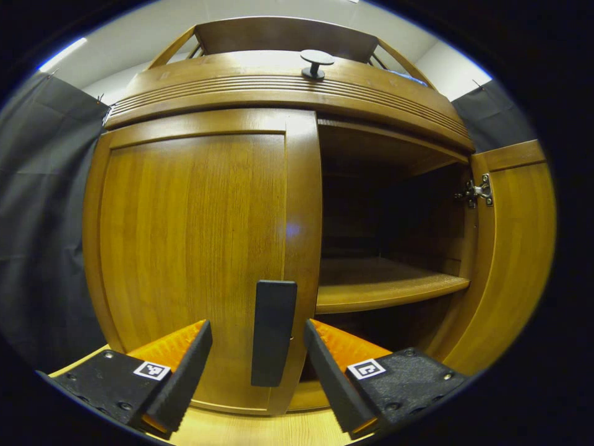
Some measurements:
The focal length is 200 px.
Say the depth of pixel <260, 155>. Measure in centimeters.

~17.3 centimeters

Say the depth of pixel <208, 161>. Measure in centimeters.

~16.6 centimeters

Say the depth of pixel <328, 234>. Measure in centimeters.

~54.5 centimeters

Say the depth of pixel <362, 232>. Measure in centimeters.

~55.9 centimeters

